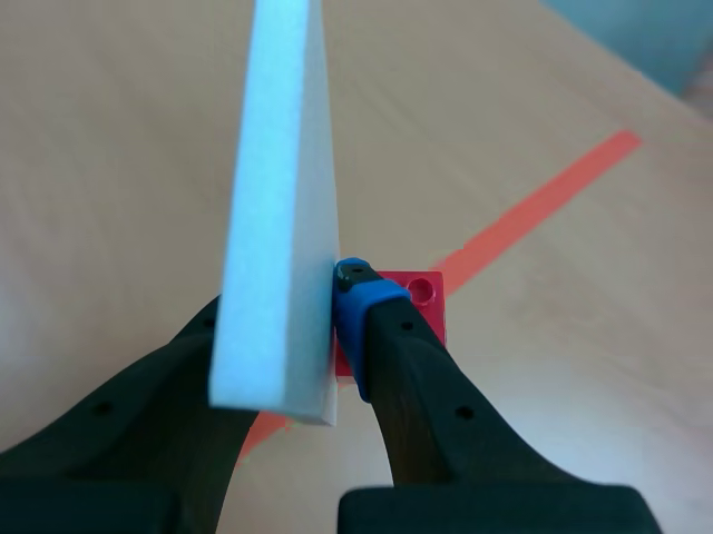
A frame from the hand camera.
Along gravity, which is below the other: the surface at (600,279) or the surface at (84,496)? surface at (600,279)
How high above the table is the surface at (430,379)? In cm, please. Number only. 15.2
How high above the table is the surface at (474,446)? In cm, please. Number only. 16.3
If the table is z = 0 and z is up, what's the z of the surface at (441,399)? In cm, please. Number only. 15.6
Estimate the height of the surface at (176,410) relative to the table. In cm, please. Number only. 14.3
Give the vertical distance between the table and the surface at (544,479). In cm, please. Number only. 16.8
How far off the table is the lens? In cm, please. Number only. 22.3
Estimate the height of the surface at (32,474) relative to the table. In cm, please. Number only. 16.0
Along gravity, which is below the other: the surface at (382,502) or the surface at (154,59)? surface at (154,59)
